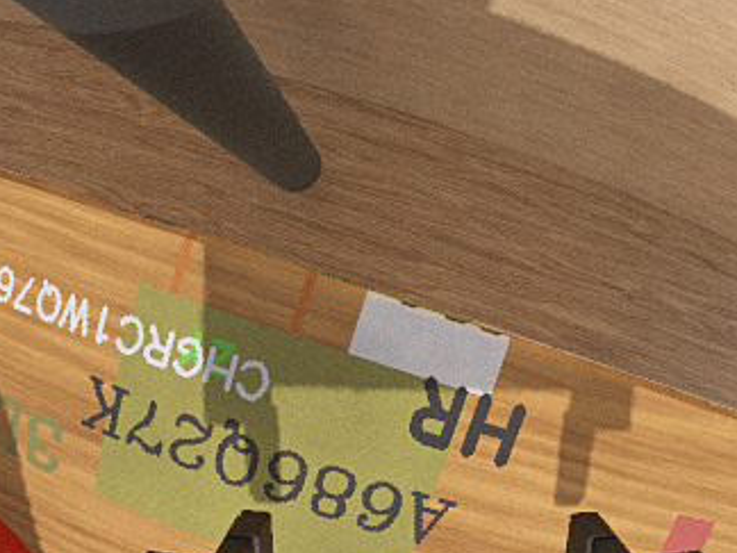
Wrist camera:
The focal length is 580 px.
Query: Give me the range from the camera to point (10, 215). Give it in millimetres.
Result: 164 mm
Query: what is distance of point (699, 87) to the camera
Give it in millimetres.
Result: 457 mm
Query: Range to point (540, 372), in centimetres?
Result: 15.8 cm
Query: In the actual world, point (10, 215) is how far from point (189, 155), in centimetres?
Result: 82.3 cm
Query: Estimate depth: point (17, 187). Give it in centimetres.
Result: 16.4 cm
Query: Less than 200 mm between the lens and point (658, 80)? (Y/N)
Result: N
